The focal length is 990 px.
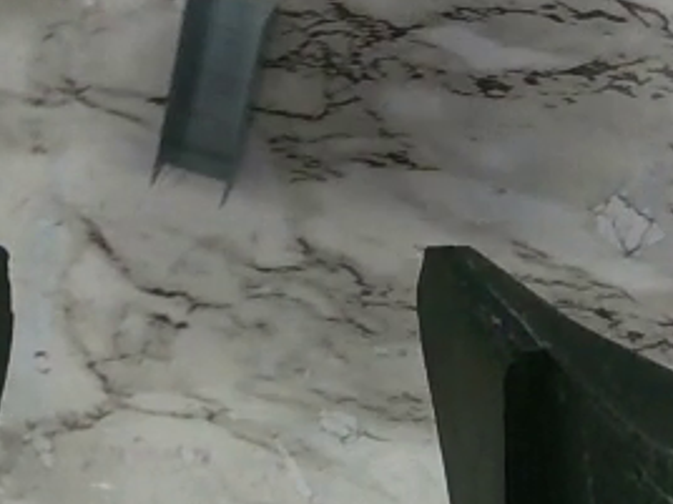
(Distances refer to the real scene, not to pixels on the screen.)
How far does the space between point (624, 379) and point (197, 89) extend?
8.7cm

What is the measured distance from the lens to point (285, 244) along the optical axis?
0.566 feet

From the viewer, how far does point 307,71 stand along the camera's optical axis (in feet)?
0.499

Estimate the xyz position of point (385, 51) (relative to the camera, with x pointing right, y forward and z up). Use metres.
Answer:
(0.007, 0.148, 0.030)

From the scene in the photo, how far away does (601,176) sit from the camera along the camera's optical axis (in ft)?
0.509

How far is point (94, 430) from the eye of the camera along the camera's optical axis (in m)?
0.209

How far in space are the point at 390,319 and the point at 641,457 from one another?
10.5cm

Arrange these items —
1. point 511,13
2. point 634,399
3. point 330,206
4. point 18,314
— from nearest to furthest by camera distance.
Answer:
point 634,399
point 511,13
point 330,206
point 18,314

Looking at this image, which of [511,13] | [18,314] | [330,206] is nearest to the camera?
[511,13]

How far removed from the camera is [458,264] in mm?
134

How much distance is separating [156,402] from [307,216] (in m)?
0.058

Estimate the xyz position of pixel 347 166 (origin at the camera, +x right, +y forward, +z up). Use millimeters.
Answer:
(2, 161, 14)

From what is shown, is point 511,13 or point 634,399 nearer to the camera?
point 634,399

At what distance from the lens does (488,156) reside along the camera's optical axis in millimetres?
156

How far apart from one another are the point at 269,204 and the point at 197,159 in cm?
1.5

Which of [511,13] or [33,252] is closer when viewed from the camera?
[511,13]

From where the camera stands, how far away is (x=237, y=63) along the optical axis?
0.153 metres

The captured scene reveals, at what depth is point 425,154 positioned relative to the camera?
15.8 cm

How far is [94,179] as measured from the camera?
17.1 centimetres

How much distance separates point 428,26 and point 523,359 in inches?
2.44

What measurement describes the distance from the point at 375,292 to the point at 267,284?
0.019 meters

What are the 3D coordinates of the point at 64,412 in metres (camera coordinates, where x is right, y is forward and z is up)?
(-0.057, 0.208, -0.033)

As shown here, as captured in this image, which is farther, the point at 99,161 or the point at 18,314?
the point at 18,314
